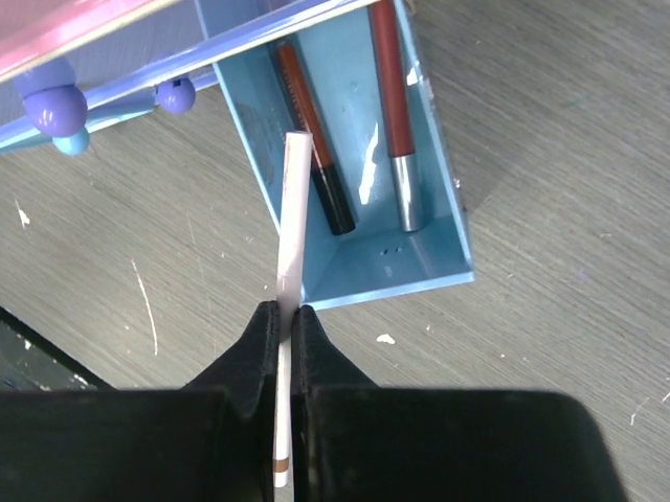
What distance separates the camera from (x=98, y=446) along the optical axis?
1.19 inches

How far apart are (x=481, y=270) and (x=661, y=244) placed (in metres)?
0.082

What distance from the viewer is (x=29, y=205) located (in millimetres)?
313

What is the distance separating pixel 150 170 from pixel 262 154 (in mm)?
123

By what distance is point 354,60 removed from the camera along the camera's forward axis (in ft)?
0.750

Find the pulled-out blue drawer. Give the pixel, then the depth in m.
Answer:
(379, 274), 0.204 m

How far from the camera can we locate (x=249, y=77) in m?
0.197

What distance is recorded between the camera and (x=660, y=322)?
0.246 m

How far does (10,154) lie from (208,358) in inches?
8.00

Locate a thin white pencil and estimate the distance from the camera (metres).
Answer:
(292, 220), 0.124 metres

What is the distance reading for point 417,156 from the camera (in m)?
0.235

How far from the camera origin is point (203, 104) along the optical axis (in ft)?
0.838

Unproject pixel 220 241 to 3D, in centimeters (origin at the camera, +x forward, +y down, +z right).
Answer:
(28.7, -0.6, -7.4)

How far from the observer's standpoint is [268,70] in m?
0.222

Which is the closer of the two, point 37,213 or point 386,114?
point 386,114

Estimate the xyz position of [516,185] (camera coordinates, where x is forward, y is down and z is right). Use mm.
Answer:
(236, -33, 90)

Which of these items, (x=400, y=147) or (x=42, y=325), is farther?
(x=42, y=325)

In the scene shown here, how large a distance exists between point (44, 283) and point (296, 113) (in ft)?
0.832

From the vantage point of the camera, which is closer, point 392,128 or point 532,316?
point 392,128
